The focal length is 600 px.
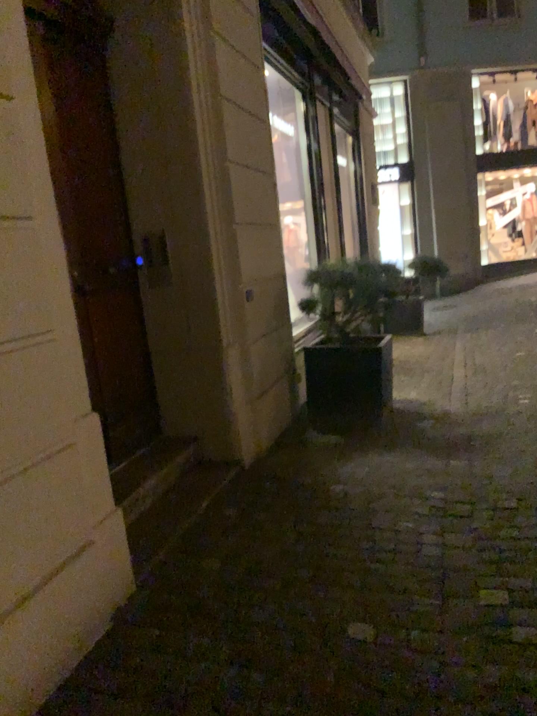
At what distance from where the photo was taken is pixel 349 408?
15.2 feet

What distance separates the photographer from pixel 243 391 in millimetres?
3848

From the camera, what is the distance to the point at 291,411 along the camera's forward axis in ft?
15.4

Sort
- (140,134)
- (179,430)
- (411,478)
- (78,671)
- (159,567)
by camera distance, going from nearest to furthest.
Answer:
(78,671) < (159,567) < (411,478) < (140,134) < (179,430)

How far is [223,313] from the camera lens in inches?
148

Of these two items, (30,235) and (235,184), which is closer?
(30,235)

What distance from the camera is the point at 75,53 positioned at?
10.7ft

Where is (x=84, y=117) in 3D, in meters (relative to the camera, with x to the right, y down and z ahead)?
(-1.03, -1.30, 3.35)

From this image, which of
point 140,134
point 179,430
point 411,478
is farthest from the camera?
point 179,430

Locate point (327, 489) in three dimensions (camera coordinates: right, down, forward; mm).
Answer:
(330, 768, 3301)

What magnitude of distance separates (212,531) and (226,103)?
2.63m

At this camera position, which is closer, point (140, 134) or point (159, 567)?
point (159, 567)

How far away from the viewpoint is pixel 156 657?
1.99 metres

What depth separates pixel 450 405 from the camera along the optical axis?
15.5 feet

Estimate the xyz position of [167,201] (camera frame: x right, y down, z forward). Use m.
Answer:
(-0.60, -0.90, 3.61)

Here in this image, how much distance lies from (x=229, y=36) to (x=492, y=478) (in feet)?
10.4

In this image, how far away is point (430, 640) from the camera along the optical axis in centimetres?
198

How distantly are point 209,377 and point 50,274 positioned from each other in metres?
1.77

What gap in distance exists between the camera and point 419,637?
6.56 ft

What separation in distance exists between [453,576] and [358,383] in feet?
7.62

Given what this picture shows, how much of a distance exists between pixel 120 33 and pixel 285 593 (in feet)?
10.3

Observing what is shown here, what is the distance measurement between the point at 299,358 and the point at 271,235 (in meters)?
0.98
